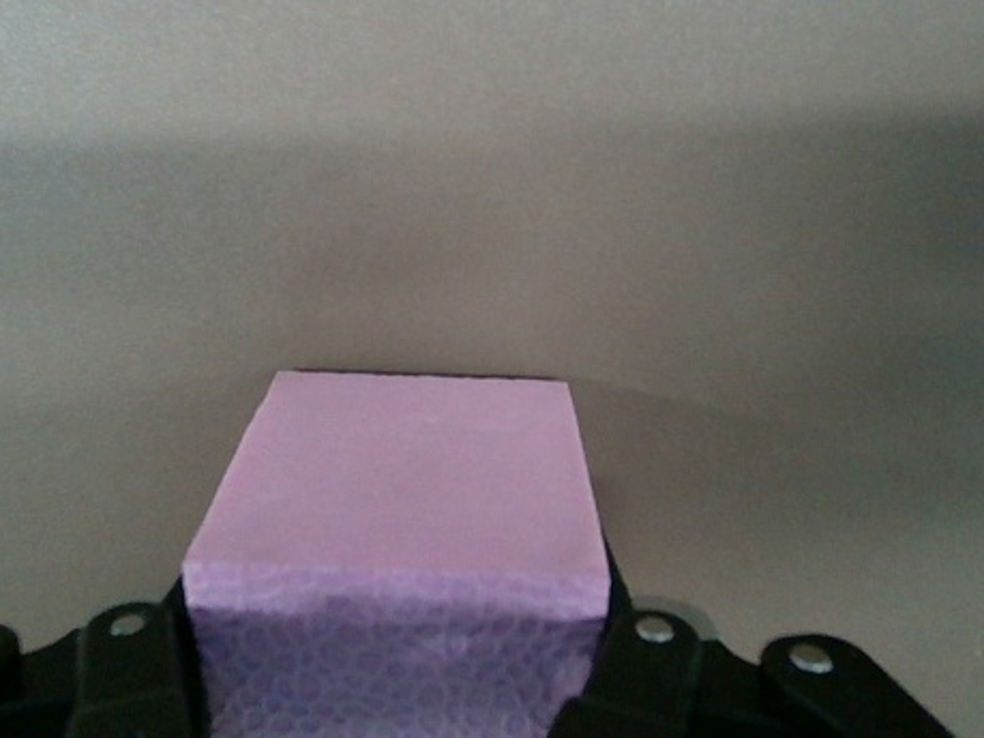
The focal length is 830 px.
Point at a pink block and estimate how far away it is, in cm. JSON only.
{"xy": [395, 571], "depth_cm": 11.2}
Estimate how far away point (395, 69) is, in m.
0.153
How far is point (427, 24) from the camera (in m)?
0.151
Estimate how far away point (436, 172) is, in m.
0.157
